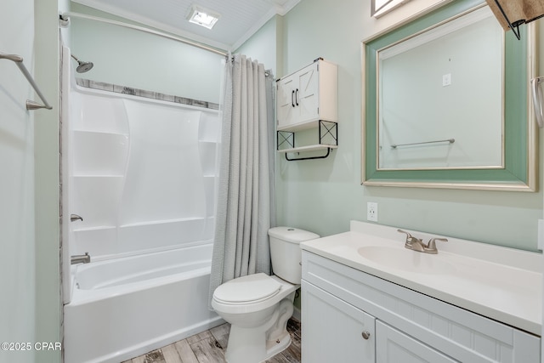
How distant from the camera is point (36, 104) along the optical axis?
1.04 meters

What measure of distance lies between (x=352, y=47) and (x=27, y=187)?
190 cm

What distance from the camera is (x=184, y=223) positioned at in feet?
8.47

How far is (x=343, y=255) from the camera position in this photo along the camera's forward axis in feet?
3.66

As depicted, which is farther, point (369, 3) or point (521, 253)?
point (369, 3)

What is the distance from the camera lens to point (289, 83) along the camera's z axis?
6.19 feet

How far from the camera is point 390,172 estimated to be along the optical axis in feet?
4.52

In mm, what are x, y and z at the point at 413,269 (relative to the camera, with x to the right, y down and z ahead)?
(670, 414, 1149)

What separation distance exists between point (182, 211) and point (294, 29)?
6.74 ft

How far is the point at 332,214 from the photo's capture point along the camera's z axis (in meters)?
1.73

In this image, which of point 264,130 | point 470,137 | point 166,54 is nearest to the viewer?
point 470,137

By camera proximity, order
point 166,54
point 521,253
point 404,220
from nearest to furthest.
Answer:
1. point 521,253
2. point 404,220
3. point 166,54

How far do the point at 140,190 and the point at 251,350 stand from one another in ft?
5.66

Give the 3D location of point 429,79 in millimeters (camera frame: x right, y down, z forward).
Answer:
(805, -521, 1240)

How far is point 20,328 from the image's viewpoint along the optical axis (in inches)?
37.2

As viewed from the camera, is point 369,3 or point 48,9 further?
point 369,3

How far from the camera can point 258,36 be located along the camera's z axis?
243cm

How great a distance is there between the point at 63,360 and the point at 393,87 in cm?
244

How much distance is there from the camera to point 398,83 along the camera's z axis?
137 cm

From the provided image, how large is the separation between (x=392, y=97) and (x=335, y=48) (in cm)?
61

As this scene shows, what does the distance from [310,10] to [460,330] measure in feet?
7.09

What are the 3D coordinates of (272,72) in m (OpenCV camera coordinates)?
(0.00, -0.98, 2.19)

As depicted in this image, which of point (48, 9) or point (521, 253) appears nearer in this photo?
point (521, 253)
